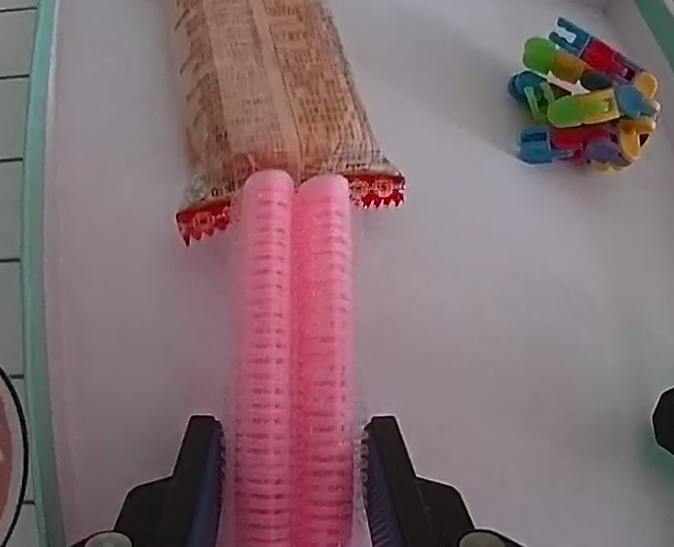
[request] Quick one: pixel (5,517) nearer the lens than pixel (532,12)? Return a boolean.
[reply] True
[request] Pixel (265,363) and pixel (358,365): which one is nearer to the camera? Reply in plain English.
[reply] It's pixel (265,363).
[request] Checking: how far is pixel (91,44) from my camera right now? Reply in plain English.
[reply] Around 155 mm.
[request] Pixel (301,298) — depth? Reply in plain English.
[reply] About 115 mm from the camera.
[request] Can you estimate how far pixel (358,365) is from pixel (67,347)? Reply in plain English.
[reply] Roughly 68 mm in a straight line.
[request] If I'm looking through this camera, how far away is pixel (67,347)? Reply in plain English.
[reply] Its depth is about 126 mm.
